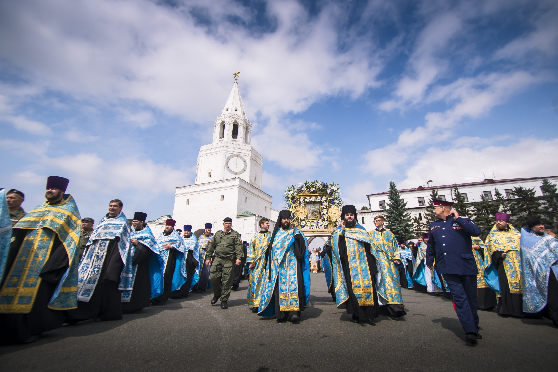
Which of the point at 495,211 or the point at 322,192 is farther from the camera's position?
the point at 495,211

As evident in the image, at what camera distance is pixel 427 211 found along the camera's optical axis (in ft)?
119

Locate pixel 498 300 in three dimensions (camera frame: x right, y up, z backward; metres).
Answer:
(4.54, -2.37, -5.70)

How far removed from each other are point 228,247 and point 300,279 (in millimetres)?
2256

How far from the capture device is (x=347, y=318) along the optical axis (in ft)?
16.9

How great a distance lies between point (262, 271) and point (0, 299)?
13.0ft

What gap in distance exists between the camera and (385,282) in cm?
531

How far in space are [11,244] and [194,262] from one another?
5.01 meters

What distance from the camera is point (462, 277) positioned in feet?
13.1

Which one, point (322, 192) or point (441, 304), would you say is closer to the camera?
point (441, 304)

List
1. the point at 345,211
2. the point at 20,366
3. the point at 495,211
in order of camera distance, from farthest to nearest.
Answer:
the point at 495,211 → the point at 345,211 → the point at 20,366

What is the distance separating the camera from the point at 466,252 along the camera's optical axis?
4.01 meters

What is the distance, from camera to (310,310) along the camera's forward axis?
6.08m

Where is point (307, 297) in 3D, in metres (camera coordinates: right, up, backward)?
(0.56, -2.20, -5.43)

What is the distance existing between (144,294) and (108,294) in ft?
3.23

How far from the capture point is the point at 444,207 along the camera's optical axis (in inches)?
177

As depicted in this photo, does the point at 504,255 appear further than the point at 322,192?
No

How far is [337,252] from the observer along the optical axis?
17.9 feet

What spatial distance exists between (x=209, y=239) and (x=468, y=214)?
33034mm

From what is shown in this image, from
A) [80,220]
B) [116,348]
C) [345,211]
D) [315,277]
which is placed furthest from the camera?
[315,277]

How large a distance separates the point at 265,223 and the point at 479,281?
5122 mm

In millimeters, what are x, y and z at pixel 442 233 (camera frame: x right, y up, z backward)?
(2546, -744, -4301)

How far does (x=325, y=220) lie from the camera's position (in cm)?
1386
